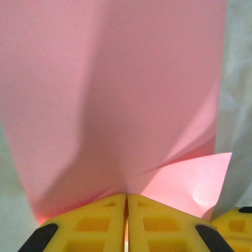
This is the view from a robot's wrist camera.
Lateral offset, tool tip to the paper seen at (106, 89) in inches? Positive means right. -0.3
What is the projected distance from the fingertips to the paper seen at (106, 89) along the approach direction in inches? 0.2
